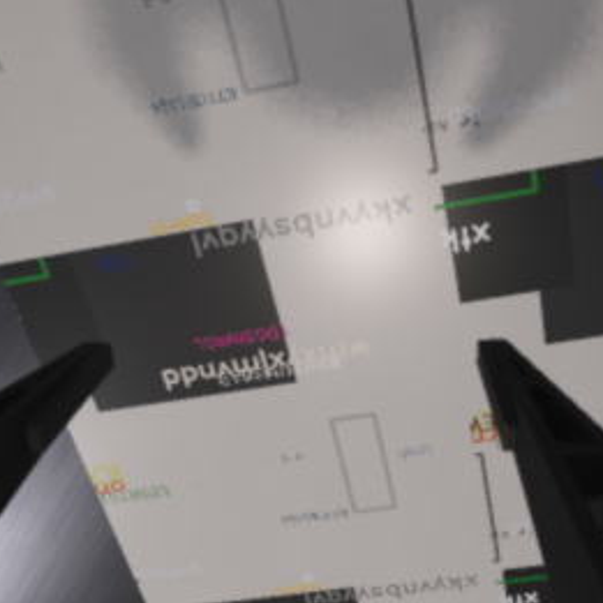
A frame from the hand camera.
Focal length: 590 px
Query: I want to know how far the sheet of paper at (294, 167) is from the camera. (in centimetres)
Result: 18.4 centimeters
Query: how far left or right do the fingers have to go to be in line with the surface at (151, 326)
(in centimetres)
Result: left 6.1 centimeters
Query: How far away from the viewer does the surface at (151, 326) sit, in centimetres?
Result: 20.5 centimeters
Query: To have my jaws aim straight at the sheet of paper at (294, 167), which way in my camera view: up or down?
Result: up
